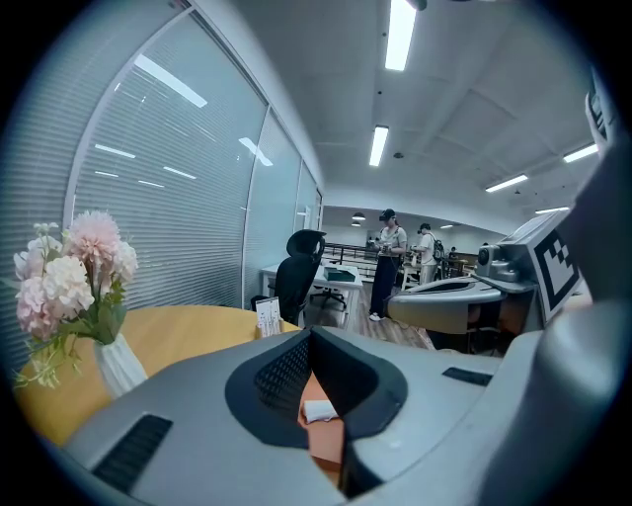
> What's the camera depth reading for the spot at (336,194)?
It's about 4.25 metres away.
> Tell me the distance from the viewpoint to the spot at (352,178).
4.06 metres from the camera.
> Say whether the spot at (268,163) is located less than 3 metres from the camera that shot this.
yes
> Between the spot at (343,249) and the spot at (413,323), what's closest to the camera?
The spot at (413,323) is closer.
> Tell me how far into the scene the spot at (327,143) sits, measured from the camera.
Roughly 3.01 metres from the viewpoint.
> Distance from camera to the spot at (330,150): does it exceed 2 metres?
yes
